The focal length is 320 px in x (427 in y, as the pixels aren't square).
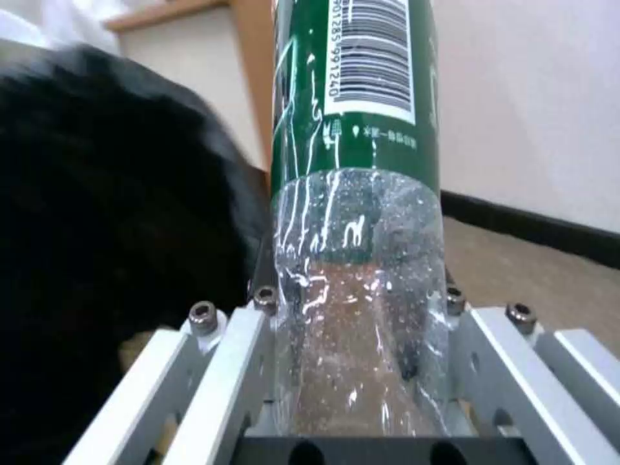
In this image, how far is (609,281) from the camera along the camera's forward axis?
514mm

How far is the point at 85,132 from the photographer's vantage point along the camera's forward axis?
22.7 centimetres

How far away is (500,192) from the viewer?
24.15 inches

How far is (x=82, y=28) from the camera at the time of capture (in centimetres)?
51.8

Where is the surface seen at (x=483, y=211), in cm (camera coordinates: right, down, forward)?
(35.9, -3.3, 64.9)

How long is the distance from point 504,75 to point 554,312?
304mm

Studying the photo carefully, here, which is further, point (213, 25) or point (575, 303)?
point (575, 303)

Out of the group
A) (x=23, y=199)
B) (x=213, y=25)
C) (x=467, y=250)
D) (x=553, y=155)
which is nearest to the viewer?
(x=23, y=199)

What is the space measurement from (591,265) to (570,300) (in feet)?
0.271

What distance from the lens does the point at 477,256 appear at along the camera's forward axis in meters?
0.618

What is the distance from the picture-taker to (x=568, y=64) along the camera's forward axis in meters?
0.463

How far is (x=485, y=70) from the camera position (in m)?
0.542

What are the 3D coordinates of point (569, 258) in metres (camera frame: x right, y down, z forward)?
(0.466, 0.036, 0.560)

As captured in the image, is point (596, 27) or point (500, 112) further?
point (500, 112)

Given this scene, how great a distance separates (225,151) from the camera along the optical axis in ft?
0.625

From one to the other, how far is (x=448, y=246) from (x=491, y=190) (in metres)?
0.116

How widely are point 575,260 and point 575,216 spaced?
0.061 metres

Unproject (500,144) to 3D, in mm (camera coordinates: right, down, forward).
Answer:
(350, -121, 576)

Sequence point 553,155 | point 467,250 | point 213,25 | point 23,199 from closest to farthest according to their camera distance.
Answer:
point 23,199 → point 213,25 → point 553,155 → point 467,250

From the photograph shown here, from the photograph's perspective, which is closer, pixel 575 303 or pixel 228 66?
pixel 228 66

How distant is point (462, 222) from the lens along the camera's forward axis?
2.265 feet

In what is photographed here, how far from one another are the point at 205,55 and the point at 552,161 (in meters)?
0.565

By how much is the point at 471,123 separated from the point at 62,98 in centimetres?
61.8
